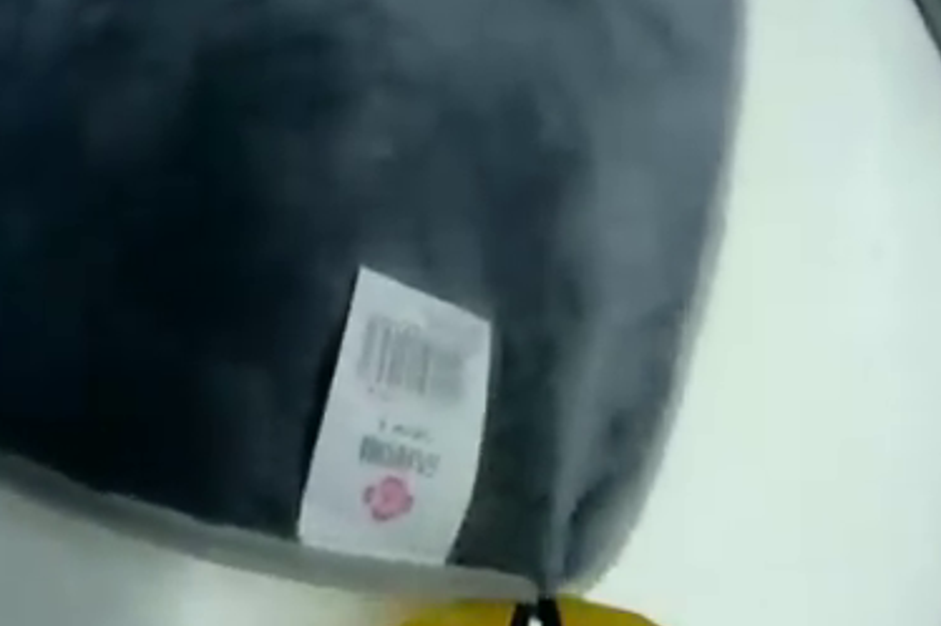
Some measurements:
**Question:** Along its longest axis, how long is the white care label?
**Answer:** 5.4 centimeters.

**Question:** How far away does the white care label sit from the point where this was shot?
**Answer:** 10.2 centimeters.

